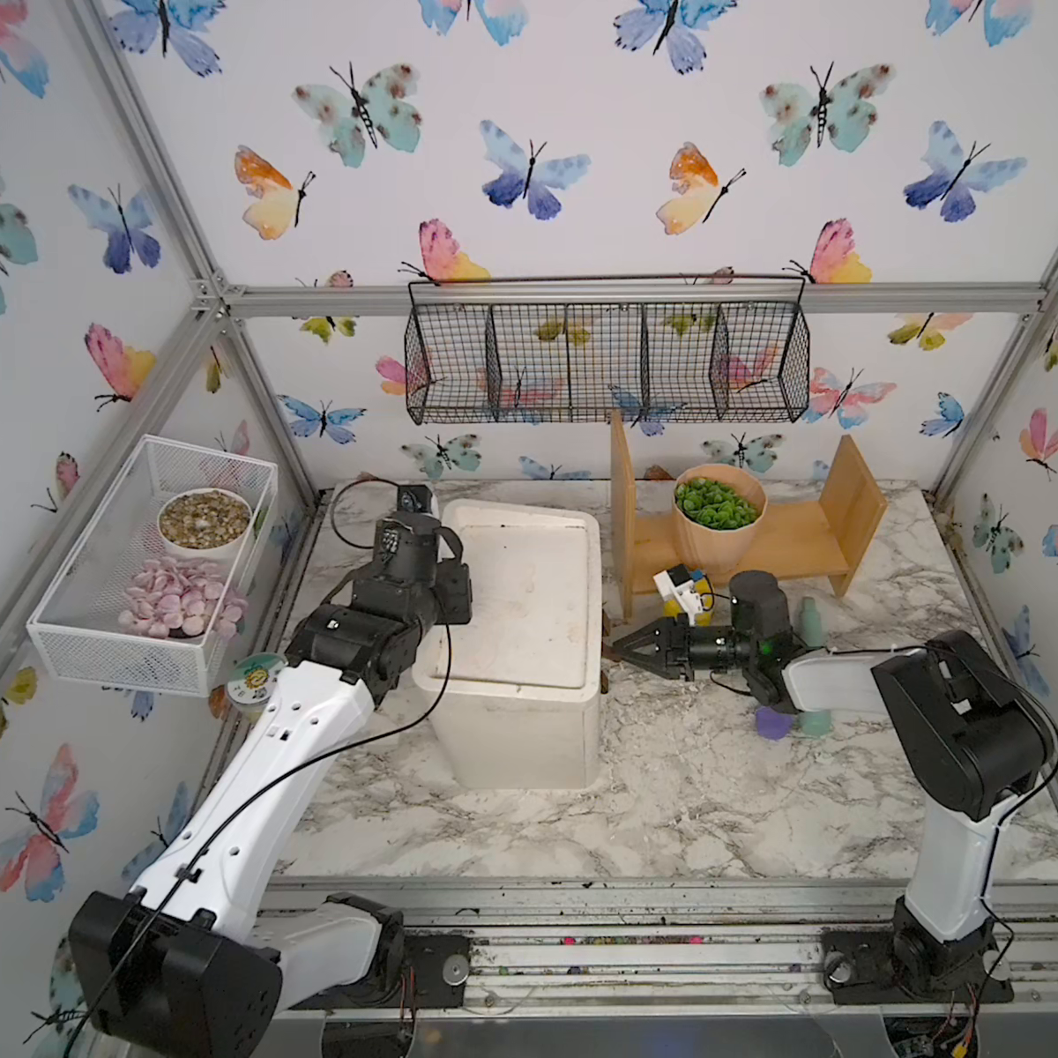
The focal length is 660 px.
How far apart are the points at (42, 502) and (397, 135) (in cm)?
58.3
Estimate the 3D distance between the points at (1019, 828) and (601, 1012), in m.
0.572
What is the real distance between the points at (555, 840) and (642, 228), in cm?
82.2
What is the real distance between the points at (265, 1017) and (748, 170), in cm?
99.4
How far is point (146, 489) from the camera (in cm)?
80.3
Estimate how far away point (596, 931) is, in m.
0.785
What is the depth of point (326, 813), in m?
0.871
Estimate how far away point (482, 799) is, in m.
0.877
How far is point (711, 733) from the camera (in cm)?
93.8
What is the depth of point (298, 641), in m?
0.517
